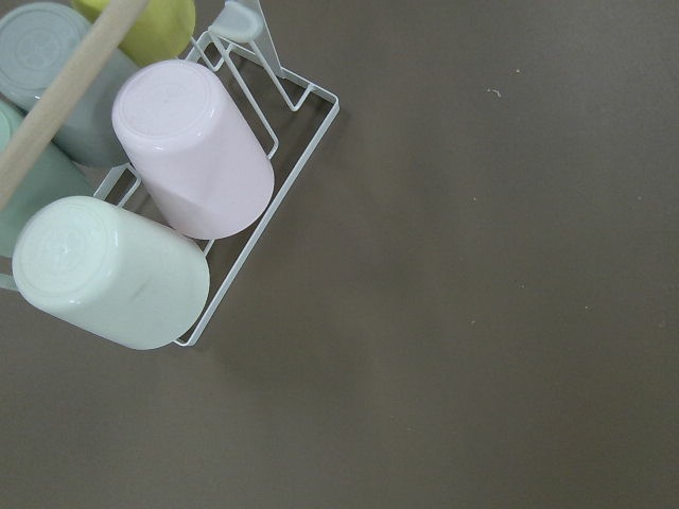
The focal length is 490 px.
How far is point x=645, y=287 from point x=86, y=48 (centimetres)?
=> 39.2
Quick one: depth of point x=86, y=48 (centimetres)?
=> 23.4
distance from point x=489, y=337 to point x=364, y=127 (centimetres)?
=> 19.2
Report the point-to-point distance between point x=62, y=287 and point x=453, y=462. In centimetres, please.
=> 27.7
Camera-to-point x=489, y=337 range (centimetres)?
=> 36.6
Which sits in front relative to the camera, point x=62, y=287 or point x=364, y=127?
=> point x=62, y=287
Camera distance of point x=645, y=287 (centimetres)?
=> 36.7
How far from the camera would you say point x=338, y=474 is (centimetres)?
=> 35.5
